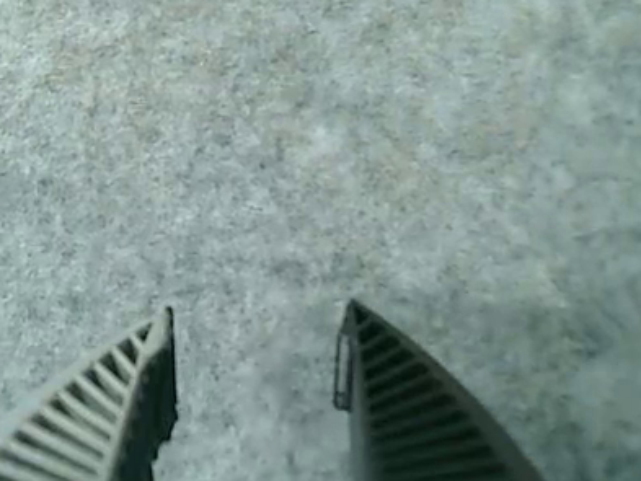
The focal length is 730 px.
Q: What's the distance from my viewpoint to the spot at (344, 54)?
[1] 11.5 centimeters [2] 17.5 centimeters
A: 2
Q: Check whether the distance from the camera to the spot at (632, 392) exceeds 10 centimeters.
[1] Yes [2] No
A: 1
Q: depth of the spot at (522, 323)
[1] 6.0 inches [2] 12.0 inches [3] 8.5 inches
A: 1
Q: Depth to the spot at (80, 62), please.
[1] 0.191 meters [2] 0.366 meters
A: 1
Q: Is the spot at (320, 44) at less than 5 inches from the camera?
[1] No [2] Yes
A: 1
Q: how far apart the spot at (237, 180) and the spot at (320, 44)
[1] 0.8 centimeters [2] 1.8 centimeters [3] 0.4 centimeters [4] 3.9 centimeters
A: 4
